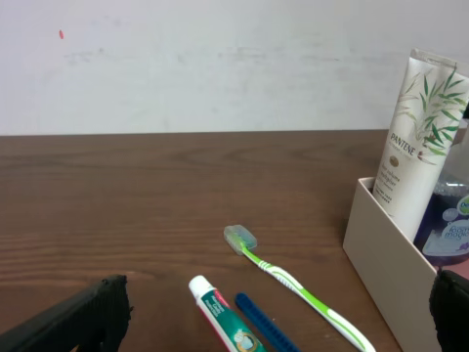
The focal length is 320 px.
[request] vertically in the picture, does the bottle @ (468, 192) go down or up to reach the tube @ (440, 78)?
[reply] Up.
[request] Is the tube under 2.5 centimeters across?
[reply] No.
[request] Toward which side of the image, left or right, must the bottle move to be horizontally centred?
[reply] Left.
